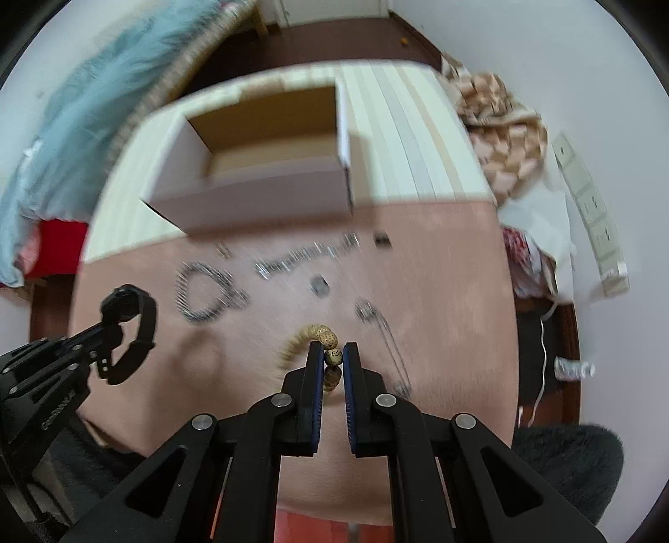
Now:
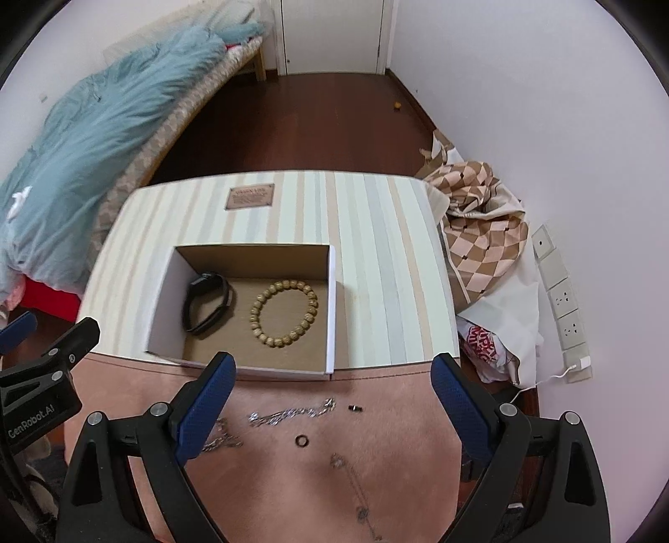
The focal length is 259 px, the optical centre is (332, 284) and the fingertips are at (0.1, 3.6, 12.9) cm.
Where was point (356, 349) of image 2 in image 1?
[377, 184]
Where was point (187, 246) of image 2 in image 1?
[198, 117]
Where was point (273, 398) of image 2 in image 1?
[286, 242]
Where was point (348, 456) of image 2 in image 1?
[379, 303]
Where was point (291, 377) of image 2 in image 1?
[304, 206]
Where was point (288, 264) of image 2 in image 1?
[297, 122]
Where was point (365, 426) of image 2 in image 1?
[397, 266]
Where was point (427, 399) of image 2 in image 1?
[466, 233]
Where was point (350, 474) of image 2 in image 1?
[384, 330]
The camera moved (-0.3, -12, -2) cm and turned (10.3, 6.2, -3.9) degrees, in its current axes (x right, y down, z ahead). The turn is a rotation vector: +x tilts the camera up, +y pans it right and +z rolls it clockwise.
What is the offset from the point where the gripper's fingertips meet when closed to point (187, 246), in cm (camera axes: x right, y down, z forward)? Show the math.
In image 1: (198, 117)
Lens distortion: too large to triangulate
Depth by eye ≈ 24.4 cm
Right of the camera ≈ -15.6 cm
Down from the camera ≈ -4.0 cm
From the fingertips = (right, down, depth) - fingertips = (-15.6, -4.0, 24.4) - (0.1, 3.6, 12.9) = (-15.7, -7.6, 11.5) cm
If I closed now, would that point be between the fingertips? no
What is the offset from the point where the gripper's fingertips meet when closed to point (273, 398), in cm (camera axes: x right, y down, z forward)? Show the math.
In image 1: (286, 242)
Lens distortion: too large to triangulate
Depth by eye ≈ 24.5 cm
Right of the camera ≈ -6.1 cm
Down from the camera ≈ 11.9 cm
From the fingertips = (right, down, depth) - fingertips = (-6.1, 11.9, 24.5) - (0.1, 3.6, 12.9) = (-6.2, 8.3, 11.6) cm
If I closed now, would that point be between the fingertips? no
